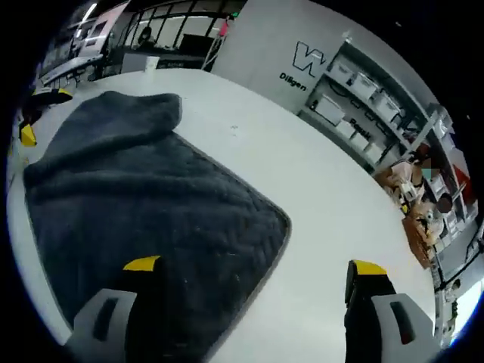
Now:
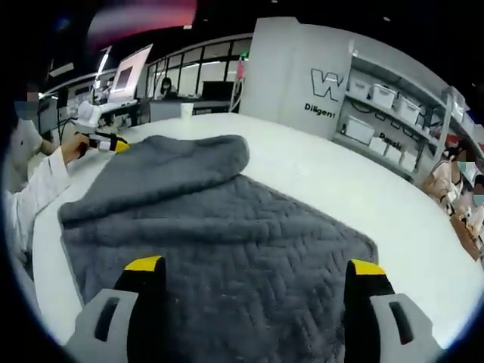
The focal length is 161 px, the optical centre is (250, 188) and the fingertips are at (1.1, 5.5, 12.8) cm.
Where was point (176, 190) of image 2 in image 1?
[112, 145]
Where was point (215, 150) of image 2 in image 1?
[154, 107]
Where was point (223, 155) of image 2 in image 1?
[158, 112]
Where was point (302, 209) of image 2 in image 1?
[219, 172]
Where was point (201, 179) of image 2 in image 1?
[133, 134]
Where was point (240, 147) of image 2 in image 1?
[174, 106]
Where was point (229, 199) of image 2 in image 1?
[153, 154]
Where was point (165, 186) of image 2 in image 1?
[104, 141]
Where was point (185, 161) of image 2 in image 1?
[125, 117]
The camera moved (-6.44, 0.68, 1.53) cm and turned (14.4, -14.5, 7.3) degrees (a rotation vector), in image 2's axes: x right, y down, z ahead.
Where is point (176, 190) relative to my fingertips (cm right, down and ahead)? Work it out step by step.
In image 1: (112, 145)
Lens distortion: too large to triangulate
Depth by eye: about 22.3 cm
Right of the camera: about -11.1 cm
Down from the camera: about 0.3 cm
From the fingertips = (right, down, depth) - fingertips = (-11.1, 0.3, 22.3) - (1.1, 5.5, 12.8) = (-12.2, -5.2, 9.5) cm
Between the fingers? no
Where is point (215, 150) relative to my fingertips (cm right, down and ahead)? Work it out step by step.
In image 1: (154, 107)
Lens distortion: too large to triangulate
Depth by eye: about 29.7 cm
Right of the camera: about -6.6 cm
Down from the camera: about -7.4 cm
From the fingertips = (right, down, depth) - fingertips = (-6.6, -7.4, 29.7) - (1.1, 5.5, 12.8) = (-7.7, -12.9, 16.9) cm
Between the fingers? no
